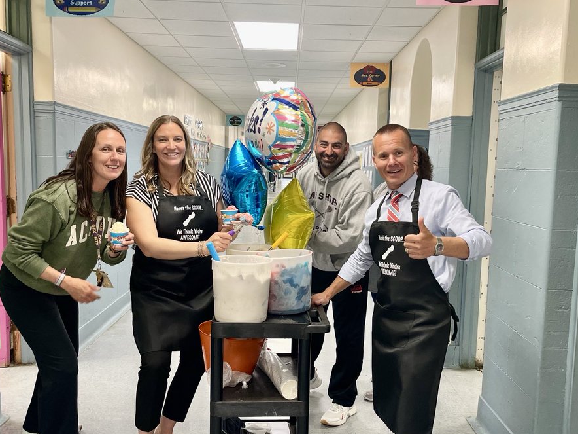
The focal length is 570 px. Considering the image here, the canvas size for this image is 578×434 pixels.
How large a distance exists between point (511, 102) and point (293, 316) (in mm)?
1592

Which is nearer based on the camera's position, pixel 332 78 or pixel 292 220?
pixel 292 220

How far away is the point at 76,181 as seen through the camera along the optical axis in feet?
7.93

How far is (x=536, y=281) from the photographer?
2.53 metres

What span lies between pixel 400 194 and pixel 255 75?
20.9 feet

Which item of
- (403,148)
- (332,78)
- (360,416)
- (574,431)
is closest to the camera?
(403,148)

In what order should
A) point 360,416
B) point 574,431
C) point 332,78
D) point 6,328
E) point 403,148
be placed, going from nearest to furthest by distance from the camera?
point 403,148 → point 574,431 → point 360,416 → point 6,328 → point 332,78

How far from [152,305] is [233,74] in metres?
6.29

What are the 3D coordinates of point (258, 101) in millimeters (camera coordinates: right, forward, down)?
(-134, 2538, -512)

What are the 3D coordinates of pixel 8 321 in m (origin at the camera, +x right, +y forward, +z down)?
(-1.99, 4.05, 0.74)

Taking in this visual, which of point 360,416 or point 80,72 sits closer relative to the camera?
point 360,416

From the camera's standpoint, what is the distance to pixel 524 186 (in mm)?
2667

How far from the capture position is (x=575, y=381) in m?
2.48

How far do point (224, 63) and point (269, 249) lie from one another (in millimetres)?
5340

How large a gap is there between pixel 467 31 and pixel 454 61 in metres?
0.22

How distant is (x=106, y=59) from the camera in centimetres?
520

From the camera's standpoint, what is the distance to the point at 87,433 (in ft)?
10.1

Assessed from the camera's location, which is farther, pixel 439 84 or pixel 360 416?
pixel 439 84

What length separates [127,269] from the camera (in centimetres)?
600

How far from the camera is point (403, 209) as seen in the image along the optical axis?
214 cm

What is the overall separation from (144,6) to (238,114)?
33.1 feet

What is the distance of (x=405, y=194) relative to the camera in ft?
7.08

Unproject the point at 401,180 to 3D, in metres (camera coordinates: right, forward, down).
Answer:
(0.43, 2.16, -0.14)
